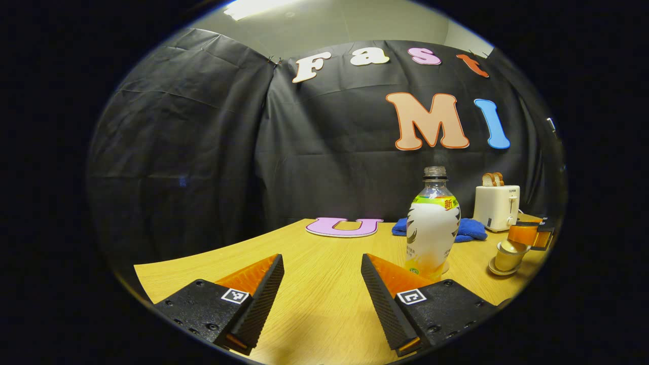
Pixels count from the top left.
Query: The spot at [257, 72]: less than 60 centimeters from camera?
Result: No.
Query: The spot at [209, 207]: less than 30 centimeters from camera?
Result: No.
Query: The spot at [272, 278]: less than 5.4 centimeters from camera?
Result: No.
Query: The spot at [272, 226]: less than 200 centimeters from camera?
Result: Yes.
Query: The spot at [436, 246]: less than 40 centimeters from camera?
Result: Yes.
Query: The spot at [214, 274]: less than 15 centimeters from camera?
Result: No.
